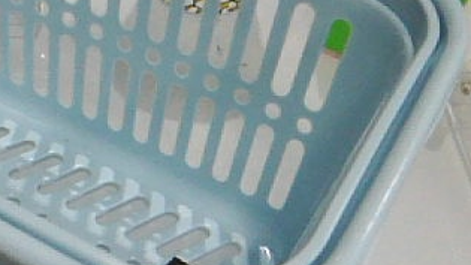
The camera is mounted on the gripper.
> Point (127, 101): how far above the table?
56mm
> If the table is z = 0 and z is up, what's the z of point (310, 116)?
103mm
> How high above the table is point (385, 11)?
172mm
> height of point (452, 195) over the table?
0mm
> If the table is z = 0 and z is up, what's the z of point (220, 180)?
31mm
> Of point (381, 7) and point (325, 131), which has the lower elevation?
point (325, 131)
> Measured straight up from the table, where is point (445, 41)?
186mm
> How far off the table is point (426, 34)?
184mm
